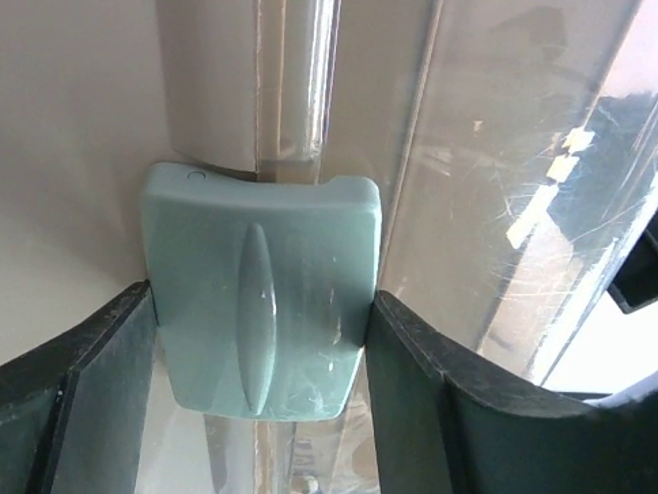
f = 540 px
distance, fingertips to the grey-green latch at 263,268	2.9 cm
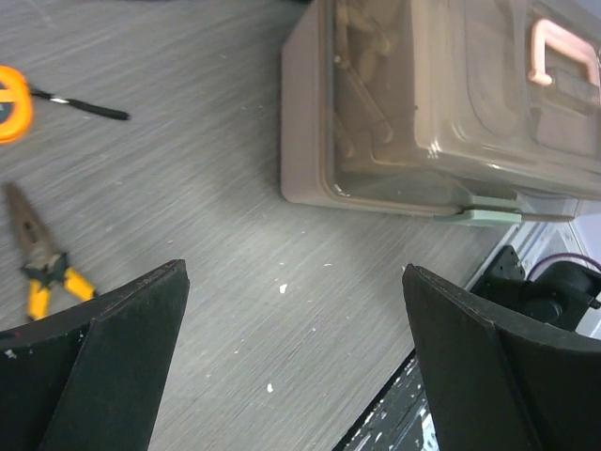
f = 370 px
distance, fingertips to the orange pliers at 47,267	25.0 cm
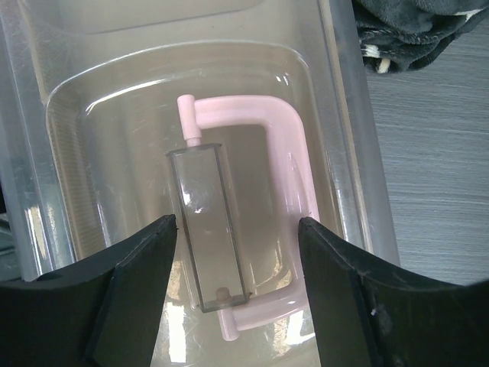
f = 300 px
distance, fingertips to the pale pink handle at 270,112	5.6 cm
